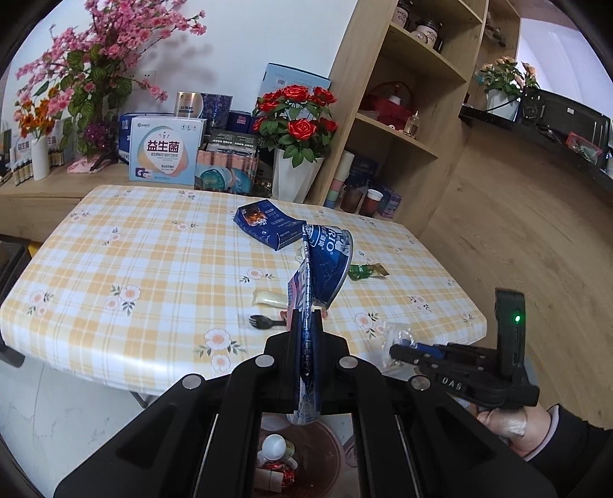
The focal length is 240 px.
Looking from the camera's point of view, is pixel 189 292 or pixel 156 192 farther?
pixel 156 192

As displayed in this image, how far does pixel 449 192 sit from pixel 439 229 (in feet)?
0.565

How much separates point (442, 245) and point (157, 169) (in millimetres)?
1162

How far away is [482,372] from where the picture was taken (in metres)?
0.143

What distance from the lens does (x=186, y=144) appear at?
2.134 feet

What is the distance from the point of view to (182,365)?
0.259 metres

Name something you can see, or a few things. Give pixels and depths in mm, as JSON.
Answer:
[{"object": "black fork", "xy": [264, 321], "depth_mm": 363}, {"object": "crushed blue can", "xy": [326, 264], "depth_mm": 130}]

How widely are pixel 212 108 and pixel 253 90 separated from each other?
0.238 metres

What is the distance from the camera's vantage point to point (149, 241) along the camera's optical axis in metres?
0.421

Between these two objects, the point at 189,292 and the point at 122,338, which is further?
the point at 189,292

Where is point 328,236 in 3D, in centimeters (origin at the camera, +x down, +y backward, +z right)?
(-1.0, -13.1, 1.3)

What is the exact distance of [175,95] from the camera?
28.84 inches

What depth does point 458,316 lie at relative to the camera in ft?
1.761

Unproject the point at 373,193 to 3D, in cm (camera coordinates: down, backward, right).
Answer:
(-24.6, -90.3, 27.6)

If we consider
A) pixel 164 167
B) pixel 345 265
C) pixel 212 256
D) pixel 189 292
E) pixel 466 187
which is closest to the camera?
pixel 345 265

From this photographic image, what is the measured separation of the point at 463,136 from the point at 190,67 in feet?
3.887

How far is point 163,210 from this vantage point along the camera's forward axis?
525mm

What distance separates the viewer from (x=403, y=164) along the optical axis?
984mm
